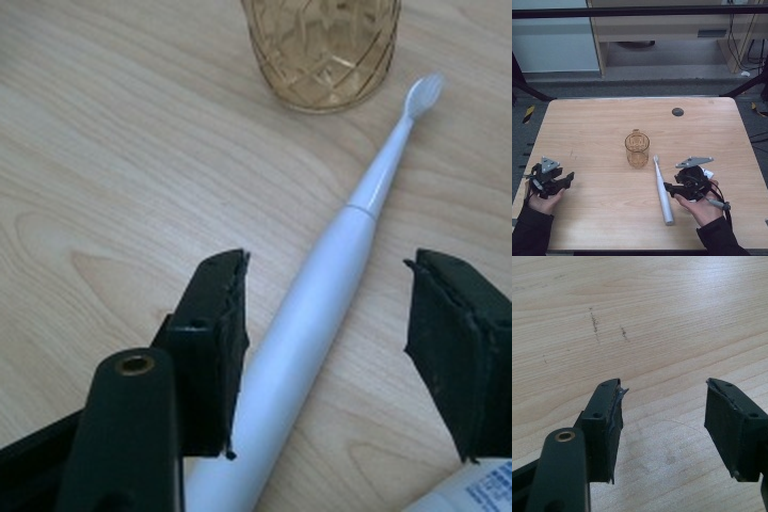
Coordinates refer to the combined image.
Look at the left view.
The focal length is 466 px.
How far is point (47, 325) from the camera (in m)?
0.210
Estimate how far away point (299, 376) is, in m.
0.172
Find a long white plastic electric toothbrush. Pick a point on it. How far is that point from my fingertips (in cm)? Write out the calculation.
Where the fingertips would meet: pixel (325, 283), depth ≈ 11.2 cm
Long white plastic electric toothbrush: pixel (319, 310), depth ≈ 17.9 cm
Forward = object depth - fingertip depth = 17.9 - 11.2 = 6.7 cm
Right of the fingertips ≈ 0.3 cm
Down from the fingertips ≈ 1.5 cm
Distance = sqrt(forward^2 + right^2 + down^2) = sqrt(6.7^2 + 0.3^2 + 1.5^2) = 6.9 cm
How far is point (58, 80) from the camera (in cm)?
27.5
